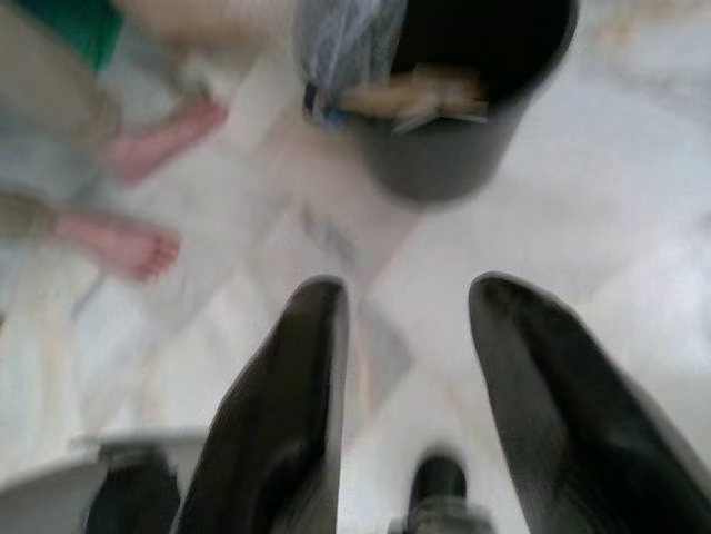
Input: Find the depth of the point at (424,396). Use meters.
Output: Looks like 0.627 meters.
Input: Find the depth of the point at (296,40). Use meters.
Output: Looks like 0.468 meters.
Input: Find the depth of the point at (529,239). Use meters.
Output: Looks like 0.646 meters.
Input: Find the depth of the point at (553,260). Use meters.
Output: Looks like 0.633 meters.
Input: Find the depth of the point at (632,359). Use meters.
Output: Looks like 0.589 meters.
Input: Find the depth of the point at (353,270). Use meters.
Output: Looks like 0.694 meters.
